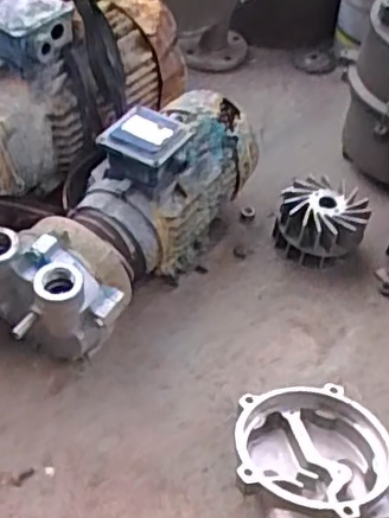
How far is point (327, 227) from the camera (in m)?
1.109
